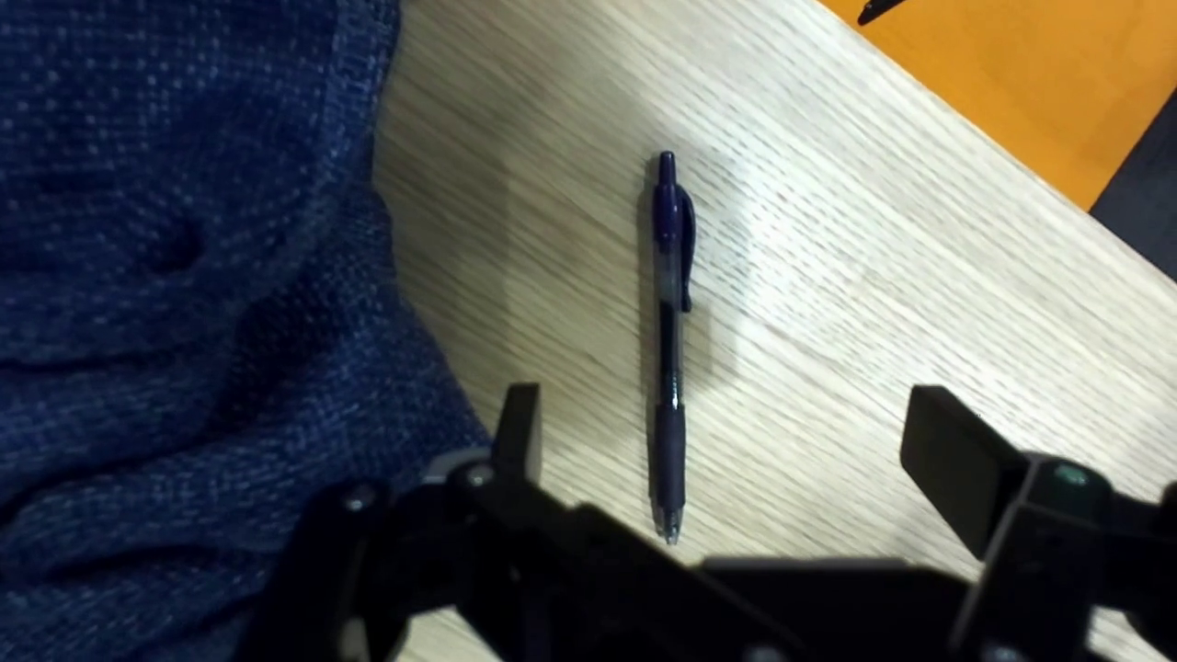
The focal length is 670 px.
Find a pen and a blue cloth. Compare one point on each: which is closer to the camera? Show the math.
Pen: pixel (669, 348), depth ≈ 24.3 cm
Blue cloth: pixel (183, 348), depth ≈ 15.3 cm
Depths: 15.3 < 24.3
Closer: blue cloth
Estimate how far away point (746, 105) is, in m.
0.235
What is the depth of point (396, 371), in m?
0.174
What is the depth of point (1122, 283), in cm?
26.4
